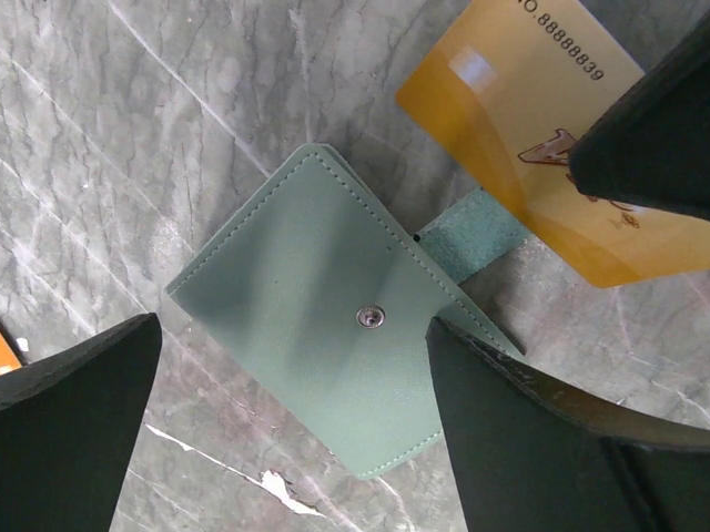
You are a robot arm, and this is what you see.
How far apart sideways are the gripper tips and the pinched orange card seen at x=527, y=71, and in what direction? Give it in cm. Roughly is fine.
6 cm right
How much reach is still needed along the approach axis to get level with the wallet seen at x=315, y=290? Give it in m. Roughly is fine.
~0.01 m
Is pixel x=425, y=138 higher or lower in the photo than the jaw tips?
Higher
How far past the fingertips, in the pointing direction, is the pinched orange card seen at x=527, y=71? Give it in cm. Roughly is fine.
~3 cm
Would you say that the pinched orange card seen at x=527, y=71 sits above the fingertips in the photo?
Yes
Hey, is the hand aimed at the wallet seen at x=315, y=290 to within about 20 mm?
Yes
